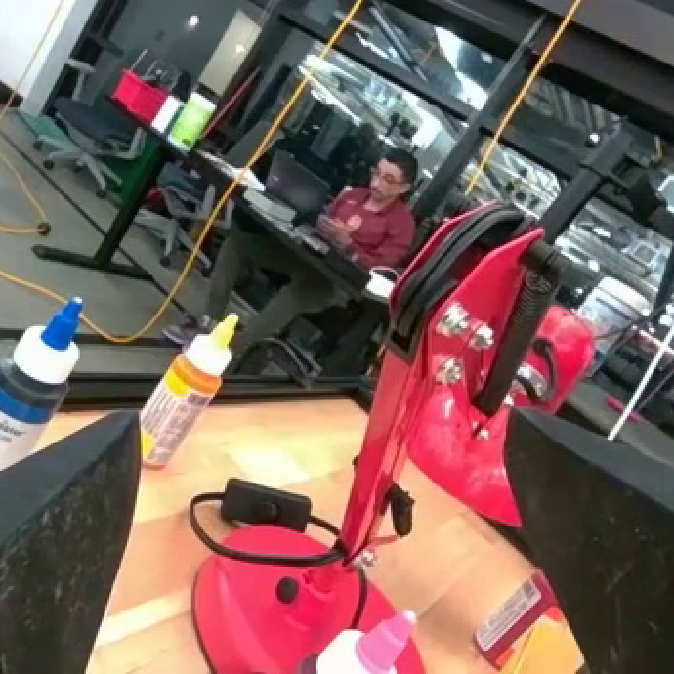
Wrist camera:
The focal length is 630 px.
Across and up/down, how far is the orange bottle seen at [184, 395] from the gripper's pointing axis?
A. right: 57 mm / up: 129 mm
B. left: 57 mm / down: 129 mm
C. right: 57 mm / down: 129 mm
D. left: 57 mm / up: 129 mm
B

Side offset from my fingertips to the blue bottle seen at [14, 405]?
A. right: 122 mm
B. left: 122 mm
B

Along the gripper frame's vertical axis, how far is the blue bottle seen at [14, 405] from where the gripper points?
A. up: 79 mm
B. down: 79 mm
B

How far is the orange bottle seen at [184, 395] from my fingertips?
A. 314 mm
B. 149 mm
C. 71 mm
A

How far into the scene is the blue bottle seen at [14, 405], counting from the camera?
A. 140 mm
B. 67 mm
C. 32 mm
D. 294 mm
D

